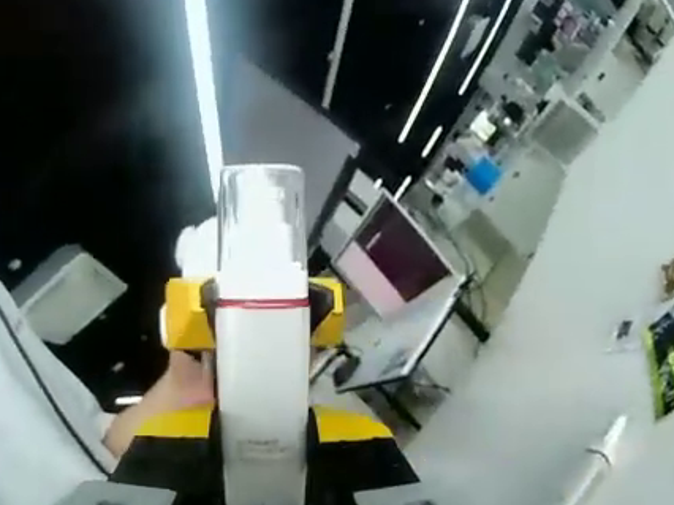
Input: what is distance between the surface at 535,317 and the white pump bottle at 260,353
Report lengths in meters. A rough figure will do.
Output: Straight line: 0.6 m.
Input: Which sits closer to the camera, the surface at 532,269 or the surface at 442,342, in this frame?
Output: I'd say the surface at 532,269.
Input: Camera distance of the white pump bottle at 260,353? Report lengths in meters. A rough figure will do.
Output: Around 0.1 m.
